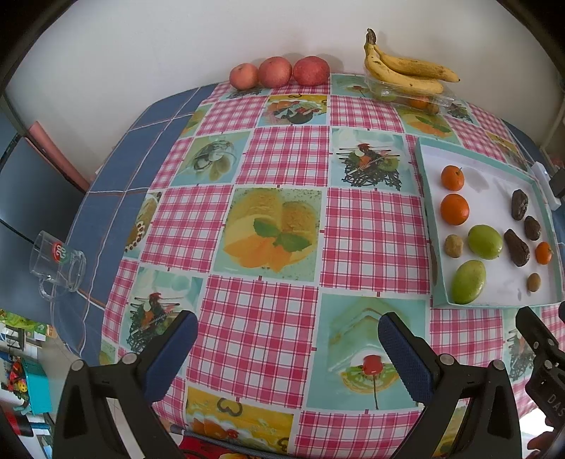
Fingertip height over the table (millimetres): 81
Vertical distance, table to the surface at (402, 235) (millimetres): 0
